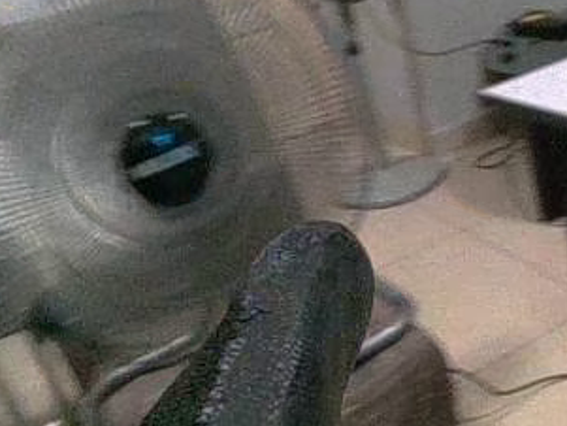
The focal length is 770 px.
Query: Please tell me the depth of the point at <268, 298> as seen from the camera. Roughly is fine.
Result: 77 millimetres
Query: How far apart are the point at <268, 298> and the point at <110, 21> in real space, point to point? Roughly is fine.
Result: 780 millimetres
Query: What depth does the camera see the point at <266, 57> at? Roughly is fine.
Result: 853 millimetres
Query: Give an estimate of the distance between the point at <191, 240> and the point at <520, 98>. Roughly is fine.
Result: 383 millimetres
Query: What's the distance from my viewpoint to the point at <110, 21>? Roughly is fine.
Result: 811 millimetres
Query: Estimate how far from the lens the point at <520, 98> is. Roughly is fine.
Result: 728 millimetres
